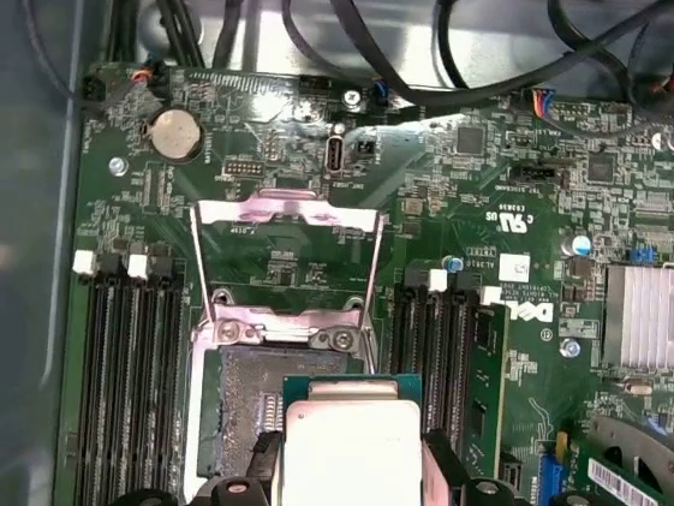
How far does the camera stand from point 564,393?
0.205 meters

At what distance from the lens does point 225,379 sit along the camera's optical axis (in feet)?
0.630

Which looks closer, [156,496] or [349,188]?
[156,496]

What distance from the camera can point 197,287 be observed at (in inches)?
7.71

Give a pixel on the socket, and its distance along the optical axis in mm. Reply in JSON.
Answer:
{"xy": [243, 394], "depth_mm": 192}

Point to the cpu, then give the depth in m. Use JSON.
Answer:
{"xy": [349, 459], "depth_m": 0.145}

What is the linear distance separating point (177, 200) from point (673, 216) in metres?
0.213

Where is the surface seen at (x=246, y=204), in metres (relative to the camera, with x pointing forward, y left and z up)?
(0.147, 0.028, 0.015)

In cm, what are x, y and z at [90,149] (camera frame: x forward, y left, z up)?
(19.4, 10.2, 4.3)

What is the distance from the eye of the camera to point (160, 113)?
0.190 m

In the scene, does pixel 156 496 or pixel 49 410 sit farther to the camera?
pixel 49 410

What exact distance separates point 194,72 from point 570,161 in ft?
0.539

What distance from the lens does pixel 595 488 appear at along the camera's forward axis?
17.1 cm

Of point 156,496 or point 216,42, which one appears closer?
point 156,496

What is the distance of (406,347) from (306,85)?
4.55 inches

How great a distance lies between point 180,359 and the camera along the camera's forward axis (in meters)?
0.194

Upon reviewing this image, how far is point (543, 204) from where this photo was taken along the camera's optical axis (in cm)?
20.5

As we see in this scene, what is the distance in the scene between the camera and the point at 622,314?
195mm

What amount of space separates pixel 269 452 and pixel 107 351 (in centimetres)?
9.5
